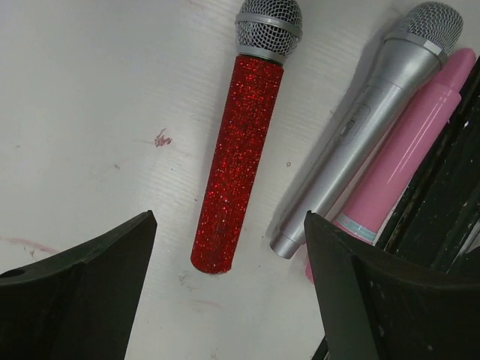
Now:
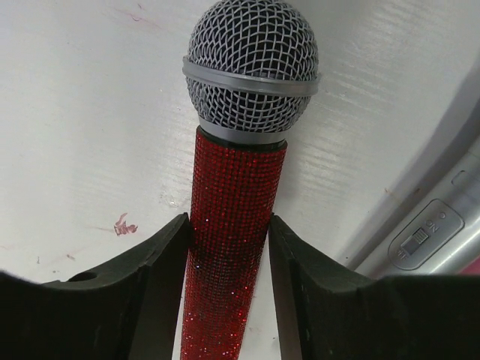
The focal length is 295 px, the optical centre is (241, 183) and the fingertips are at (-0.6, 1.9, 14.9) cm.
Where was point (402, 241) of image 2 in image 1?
[341, 131]
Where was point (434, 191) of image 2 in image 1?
[356, 101]
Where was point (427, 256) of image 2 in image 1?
[354, 133]
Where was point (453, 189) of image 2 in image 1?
[365, 95]
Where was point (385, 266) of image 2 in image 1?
[333, 148]
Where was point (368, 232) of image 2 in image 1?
[320, 144]
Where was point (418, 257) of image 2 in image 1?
[350, 135]
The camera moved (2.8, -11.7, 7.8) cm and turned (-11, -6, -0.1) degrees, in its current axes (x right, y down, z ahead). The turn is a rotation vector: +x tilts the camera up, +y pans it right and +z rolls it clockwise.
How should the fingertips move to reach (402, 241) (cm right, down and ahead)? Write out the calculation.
Same point in image 1: (341, 131)
Lens distortion: small
With the camera's turn undone = (341, 131) rotated by (11, 6, 0.1) degrees = (384, 66)
Shift in y = 66 - 241 = -175 px
Pixels from centre = 66 - 183 = -117 px
Depth = (focal length · move down - pixels from centre · move ahead) / shift = (295 · (-11.7) - (-117) · 7.8) / (-175) = (-3451.5 - (-912.6)) / (-175) = -2538.9 / (-175) = 14.5 cm
Right of the camera = (x - centre x) · depth / focal length = (402 - 241) · 14.5 / 295 = 7.9 cm
Down from the camera = (y - centre y) · depth / focal length = (241 - 183) · 14.5 / 295 = 2.9 cm
From the fingertips = (right, down, depth) - fingertips = (7.9, 2.9, 14.5) - (-0.6, 1.9, 14.9) = (8.5, 1.0, -0.4) cm
Between the fingers? no
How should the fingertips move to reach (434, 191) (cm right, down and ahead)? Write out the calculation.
Same point in image 1: (356, 101)
Lens distortion: small
With the camera's turn undone = (356, 101) rotated by (11, 6, 0.1) degrees = (405, 30)
Shift in y = 30 - 191 = -161 px
Pixels from centre = 30 - 183 = -153 px
Depth = (focal length · move down - pixels from centre · move ahead) / shift = (295 · (-11.7) - (-153) · 7.8) / (-161) = (-3451.5 - (-1193.4)) / (-161) = -2258.1 / (-161) = 14.0 cm
Right of the camera = (x - centre x) · depth / focal length = (434 - 241) · 14.0 / 295 = 9.2 cm
Down from the camera = (y - centre y) · depth / focal length = (191 - 183) · 14.0 / 295 = 0.4 cm
From the fingertips = (right, down, depth) - fingertips = (9.2, 0.4, 14.0) - (-0.6, 1.9, 14.9) = (9.8, -1.5, -0.9) cm
Between the fingers? no
